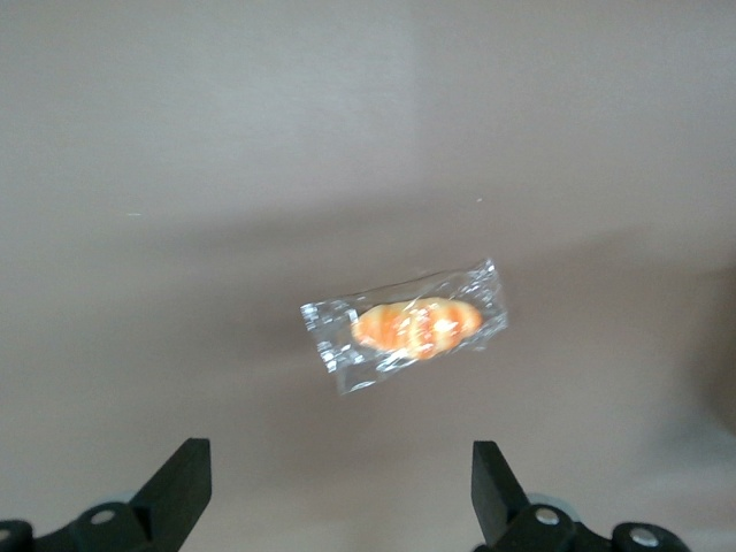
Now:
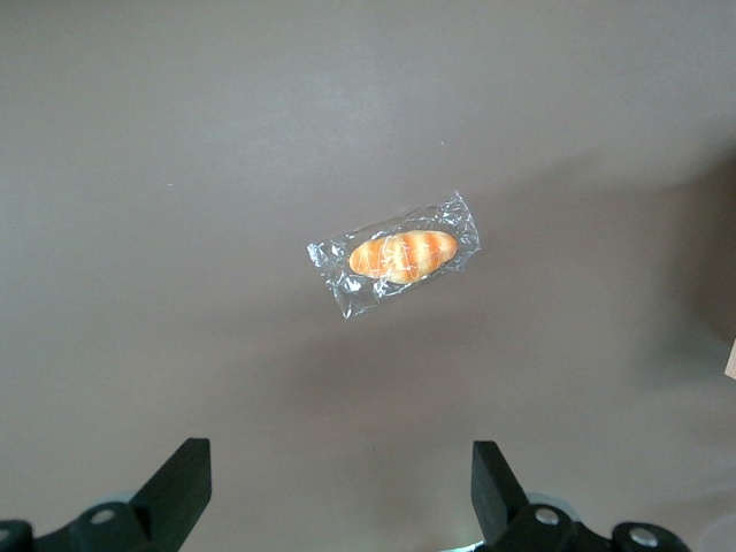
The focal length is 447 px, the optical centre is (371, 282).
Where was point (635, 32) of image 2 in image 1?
[708, 102]
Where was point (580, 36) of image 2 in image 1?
[650, 97]
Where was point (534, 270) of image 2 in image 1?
[556, 350]
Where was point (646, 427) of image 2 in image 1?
[641, 511]
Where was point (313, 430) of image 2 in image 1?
[287, 510]
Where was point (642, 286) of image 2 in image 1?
[662, 373]
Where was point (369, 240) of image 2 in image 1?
[381, 307]
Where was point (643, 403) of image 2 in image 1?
[642, 488]
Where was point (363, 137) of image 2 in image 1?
[388, 185]
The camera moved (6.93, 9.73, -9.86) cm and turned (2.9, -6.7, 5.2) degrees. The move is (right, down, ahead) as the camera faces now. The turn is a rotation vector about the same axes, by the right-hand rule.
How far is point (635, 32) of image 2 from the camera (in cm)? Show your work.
In image 1: (708, 102)
Lens distortion: small
Corrected for the turn = (708, 102) rotated by (-2.9, 6.7, -5.2) degrees = (770, 77)
Disparity in x = 770 - 635 = 135 px
Pixels from centre = 770 - 371 = 399 px
Depth = (focal length · move right - pixels from centre · move ahead) / disparity = (447 · 6.93 - 399 · (-9.86)) / 135 = (3097.71 - (-3934.14)) / 135 = 7031.85 / 135 = 52.1 cm
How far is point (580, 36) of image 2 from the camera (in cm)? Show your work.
In image 1: (650, 97)
Lens distortion: small
Corrected for the turn = (650, 97) rotated by (-2.9, 6.7, -5.2) degrees = (703, 81)
Disparity in x = 703 - 580 = 123 px
Pixels from centre = 703 - 371 = 332 px
Depth = (focal length · move right - pixels from centre · move ahead) / disparity = (447 · 6.93 - 332 · (-9.86)) / 123 = (3097.71 - (-3273.52)) / 123 = 6371.23 / 123 = 51.8 cm
